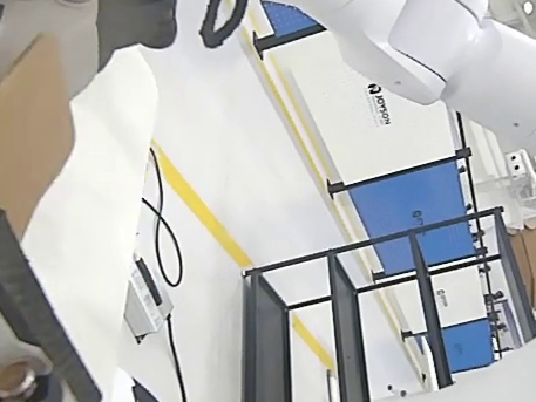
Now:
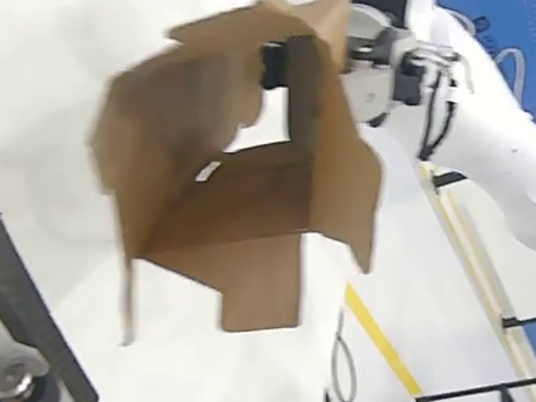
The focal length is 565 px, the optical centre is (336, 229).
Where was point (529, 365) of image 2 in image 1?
[355, 228]
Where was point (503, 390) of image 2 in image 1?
[332, 256]
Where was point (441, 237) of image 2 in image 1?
[266, 105]
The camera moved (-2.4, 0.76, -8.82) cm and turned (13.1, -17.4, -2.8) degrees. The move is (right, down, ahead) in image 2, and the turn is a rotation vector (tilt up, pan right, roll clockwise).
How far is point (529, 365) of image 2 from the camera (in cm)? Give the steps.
In image 1: (355, 228)
Lens distortion: small
With the camera's turn undone = (355, 228) rotated by (-13.1, 17.4, 2.8) degrees = (535, 370)
Parallax in x = 535 − 529 = 6 px, too small to triangulate
Depth by eye ≈ 395.9 cm
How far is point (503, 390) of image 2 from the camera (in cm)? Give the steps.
In image 1: (332, 256)
Lens distortion: small
With the camera's turn undone = (332, 256) rotated by (-13.1, 17.4, 2.8) degrees = (508, 399)
Parallax in y = 399 − 390 = 9 px, too small to triangulate
Depth by eye ≈ 224.1 cm
